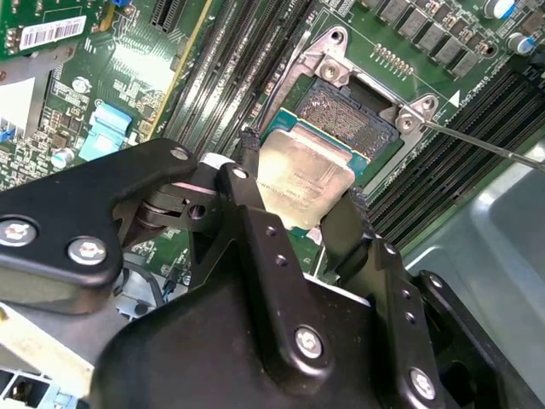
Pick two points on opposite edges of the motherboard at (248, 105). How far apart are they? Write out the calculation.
Actual size ≈ 21.6 cm
Endpoints: (29, 105), (471, 105)
Apparent size = 471 - 29 = 442 px
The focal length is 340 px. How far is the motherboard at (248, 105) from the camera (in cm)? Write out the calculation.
Distance from the camera = focal length × actual size / apparent size = 340 × 21.6 / 442 = 16.6 cm
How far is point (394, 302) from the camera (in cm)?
8.8
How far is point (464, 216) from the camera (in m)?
0.196
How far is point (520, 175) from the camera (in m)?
0.179
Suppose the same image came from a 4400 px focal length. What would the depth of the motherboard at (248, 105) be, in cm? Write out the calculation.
Distance from the camera = focal length × actual size / apparent size = 4400 × 21.6 / 442 = 215.0 cm
